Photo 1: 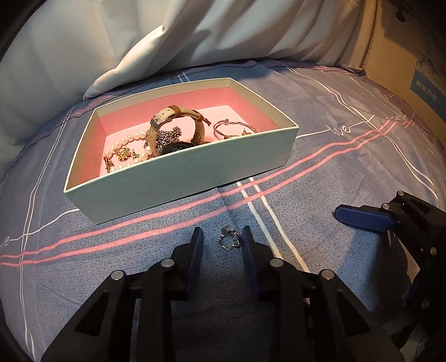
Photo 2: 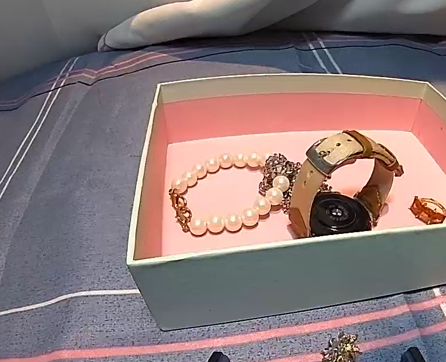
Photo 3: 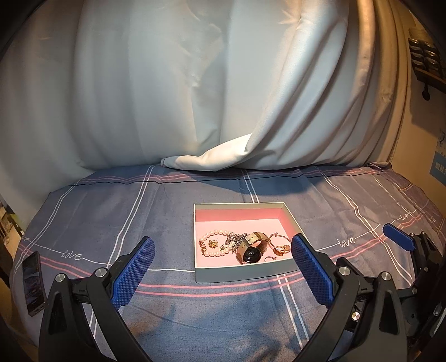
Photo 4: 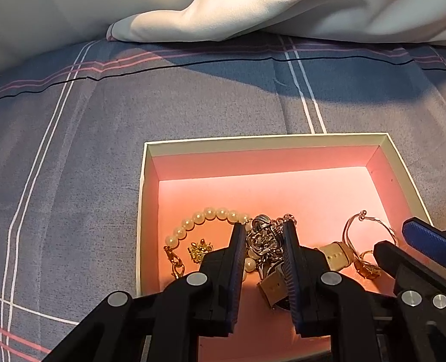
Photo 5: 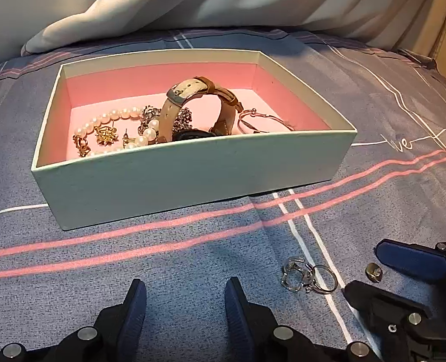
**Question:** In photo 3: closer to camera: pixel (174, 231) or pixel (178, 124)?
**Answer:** pixel (174, 231)

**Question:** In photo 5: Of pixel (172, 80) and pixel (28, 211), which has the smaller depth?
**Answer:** pixel (28, 211)

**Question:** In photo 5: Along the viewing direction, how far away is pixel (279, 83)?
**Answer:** around 0.243 metres

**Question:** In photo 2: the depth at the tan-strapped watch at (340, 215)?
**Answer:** around 0.181 metres

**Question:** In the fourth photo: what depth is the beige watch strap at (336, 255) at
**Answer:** around 0.138 metres

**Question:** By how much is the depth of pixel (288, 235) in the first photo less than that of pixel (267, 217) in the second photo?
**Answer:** 0.067 metres

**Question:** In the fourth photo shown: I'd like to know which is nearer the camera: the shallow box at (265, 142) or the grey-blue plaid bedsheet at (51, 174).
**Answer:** the shallow box

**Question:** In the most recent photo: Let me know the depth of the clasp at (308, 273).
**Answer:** around 0.141 metres

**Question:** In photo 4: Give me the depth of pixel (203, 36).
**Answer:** around 0.250 metres

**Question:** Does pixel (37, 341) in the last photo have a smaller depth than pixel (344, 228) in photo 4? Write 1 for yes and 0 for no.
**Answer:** 1

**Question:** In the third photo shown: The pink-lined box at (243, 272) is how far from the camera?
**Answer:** around 0.237 metres

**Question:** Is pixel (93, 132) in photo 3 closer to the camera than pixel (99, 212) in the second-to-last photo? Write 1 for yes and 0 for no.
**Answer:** 0

